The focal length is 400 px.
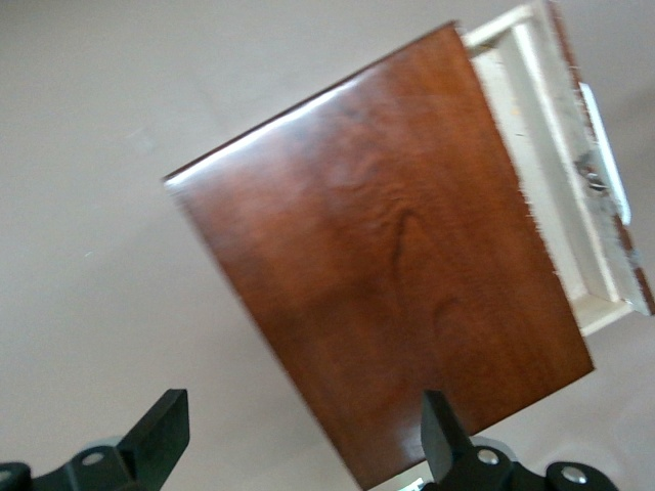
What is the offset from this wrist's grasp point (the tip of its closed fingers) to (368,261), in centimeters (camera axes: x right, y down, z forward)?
(4.2, -5.3, 16.9)

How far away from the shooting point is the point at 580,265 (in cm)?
44.4

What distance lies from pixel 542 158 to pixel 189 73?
416 mm

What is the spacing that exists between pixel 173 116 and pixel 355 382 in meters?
0.382

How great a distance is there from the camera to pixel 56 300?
52.4cm

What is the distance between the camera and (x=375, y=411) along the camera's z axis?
0.364 metres

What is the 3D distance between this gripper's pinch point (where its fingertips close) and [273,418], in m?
0.469

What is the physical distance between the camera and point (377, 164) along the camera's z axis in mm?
317

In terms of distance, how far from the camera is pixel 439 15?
1.617 feet

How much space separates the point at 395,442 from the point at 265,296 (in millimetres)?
189

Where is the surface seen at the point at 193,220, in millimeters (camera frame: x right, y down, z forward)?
(-109, -24, 315)

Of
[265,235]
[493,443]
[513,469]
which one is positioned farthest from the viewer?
[493,443]

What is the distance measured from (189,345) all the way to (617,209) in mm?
528

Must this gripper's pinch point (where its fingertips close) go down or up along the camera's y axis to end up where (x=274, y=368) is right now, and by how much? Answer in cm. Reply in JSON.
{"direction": "down", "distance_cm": 10.9}

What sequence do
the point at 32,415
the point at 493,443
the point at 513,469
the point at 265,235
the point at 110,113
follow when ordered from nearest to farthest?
1. the point at 513,469
2. the point at 265,235
3. the point at 110,113
4. the point at 32,415
5. the point at 493,443

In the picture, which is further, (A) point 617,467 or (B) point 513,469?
(A) point 617,467

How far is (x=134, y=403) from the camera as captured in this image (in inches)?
22.16

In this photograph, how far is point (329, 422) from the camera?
1.192 ft

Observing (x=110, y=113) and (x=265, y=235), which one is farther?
(x=110, y=113)

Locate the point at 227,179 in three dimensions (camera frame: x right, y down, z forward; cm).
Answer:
(-8.1, -5.5, 31.1)

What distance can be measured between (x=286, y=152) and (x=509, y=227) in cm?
19.8

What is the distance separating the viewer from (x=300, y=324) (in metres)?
0.340

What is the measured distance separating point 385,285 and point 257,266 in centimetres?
10.9

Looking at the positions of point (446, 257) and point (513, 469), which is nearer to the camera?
point (513, 469)

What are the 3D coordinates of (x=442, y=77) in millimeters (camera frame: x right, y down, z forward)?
(87, -135, 307)

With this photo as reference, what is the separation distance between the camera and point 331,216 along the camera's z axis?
0.323 metres

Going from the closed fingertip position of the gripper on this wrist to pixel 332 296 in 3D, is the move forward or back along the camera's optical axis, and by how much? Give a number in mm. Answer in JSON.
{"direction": "forward", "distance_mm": 173}
